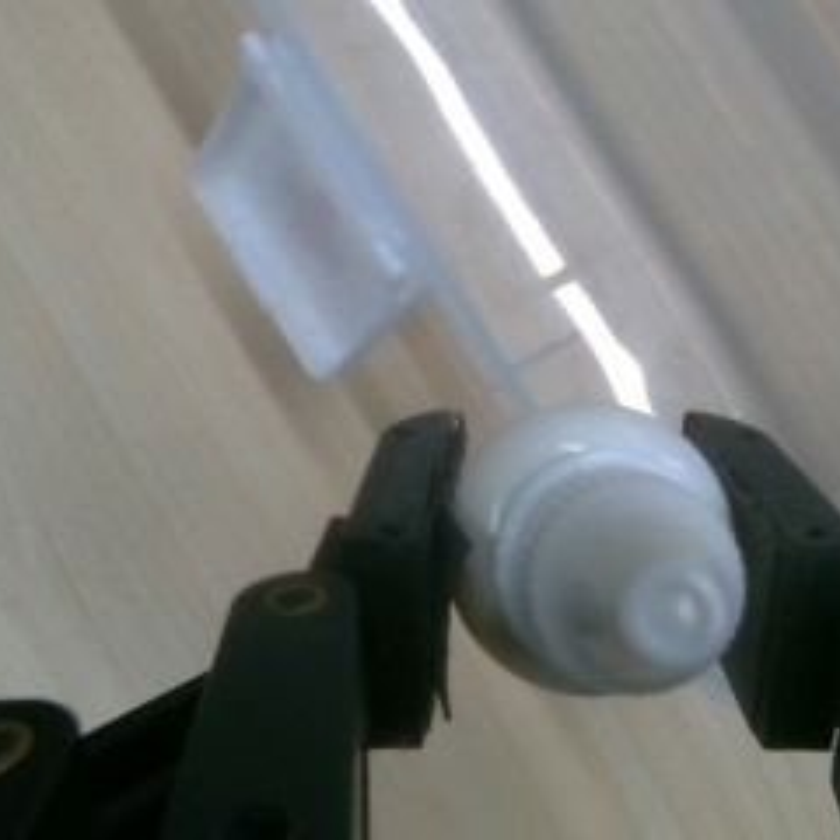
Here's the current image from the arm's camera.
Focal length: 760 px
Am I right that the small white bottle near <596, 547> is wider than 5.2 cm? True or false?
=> False.
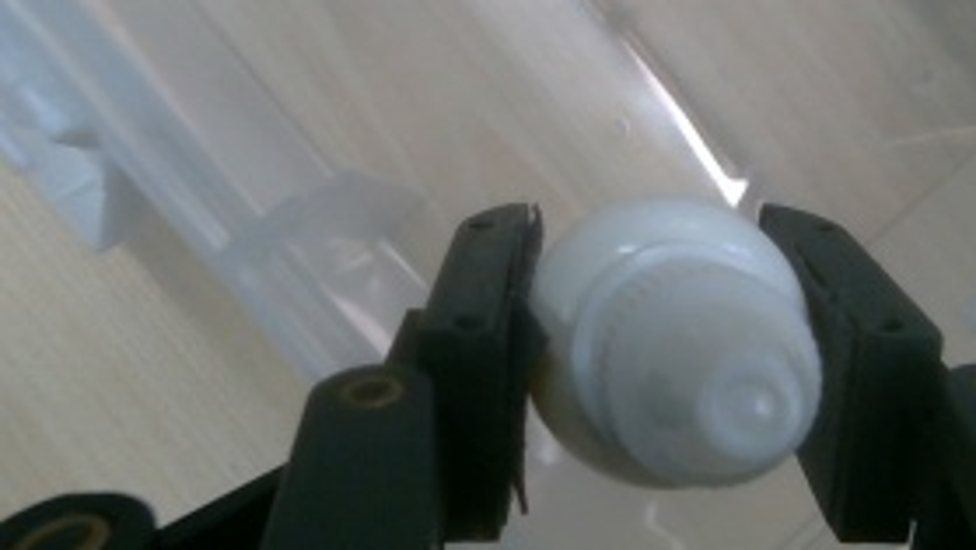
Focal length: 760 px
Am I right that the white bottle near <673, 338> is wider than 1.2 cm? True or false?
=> True.
